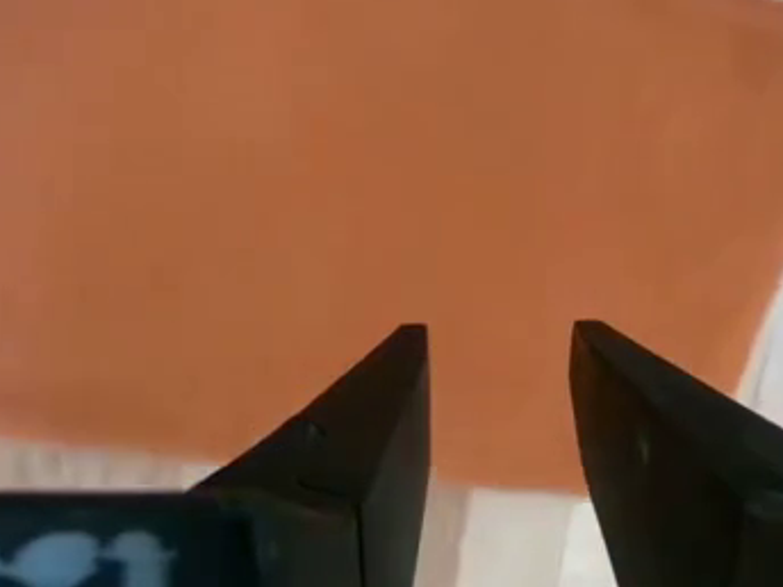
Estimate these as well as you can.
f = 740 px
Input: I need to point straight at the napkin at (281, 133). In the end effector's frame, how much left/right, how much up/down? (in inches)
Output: Left: 1.6 in / up: 1.0 in
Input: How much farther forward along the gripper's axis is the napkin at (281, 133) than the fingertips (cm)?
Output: ~4.1 cm
